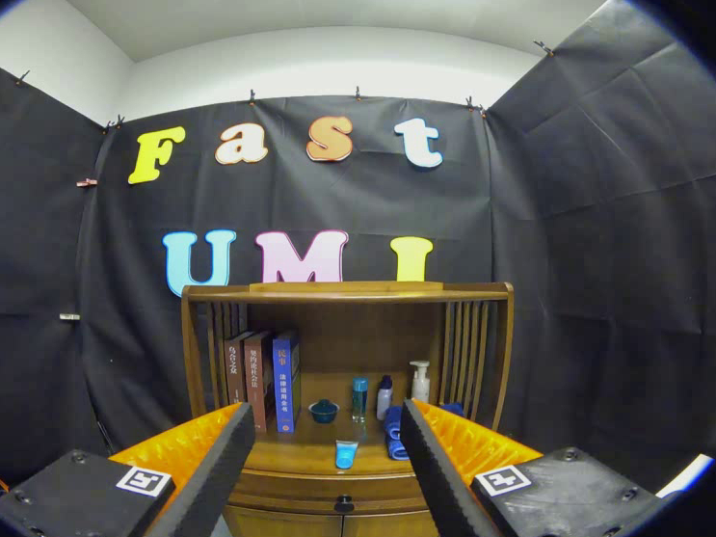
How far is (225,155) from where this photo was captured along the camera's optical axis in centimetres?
119.6

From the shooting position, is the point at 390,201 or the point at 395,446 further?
the point at 390,201

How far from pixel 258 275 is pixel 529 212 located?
3.585 ft

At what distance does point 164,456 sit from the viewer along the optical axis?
0.242 ft

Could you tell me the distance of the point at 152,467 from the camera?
0.213 ft

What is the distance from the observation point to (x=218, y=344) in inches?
23.34

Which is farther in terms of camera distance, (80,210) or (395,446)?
(80,210)

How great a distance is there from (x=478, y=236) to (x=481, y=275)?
0.181 metres

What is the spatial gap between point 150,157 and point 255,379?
127.3 centimetres

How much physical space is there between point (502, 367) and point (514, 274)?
2.692 ft

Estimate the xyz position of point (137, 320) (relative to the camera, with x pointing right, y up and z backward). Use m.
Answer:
(-0.889, -0.237, -1.038)

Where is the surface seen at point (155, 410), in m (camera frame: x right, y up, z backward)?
(-0.856, -0.698, -1.019)

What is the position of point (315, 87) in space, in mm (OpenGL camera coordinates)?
(-189, 1058, -1344)

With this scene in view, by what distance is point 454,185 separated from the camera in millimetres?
1263

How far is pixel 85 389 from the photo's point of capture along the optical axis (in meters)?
0.893

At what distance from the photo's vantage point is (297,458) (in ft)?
1.702

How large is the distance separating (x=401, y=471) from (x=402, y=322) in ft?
1.478

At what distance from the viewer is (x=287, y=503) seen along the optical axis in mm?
427

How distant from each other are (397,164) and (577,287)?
0.885 m

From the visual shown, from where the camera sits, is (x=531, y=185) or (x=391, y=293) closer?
(x=391, y=293)

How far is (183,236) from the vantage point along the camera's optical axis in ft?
3.668

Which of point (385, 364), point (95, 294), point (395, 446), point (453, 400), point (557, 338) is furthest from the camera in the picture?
point (95, 294)

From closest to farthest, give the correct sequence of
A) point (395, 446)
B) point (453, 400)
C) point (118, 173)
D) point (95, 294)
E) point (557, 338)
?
1. point (395, 446)
2. point (453, 400)
3. point (557, 338)
4. point (95, 294)
5. point (118, 173)
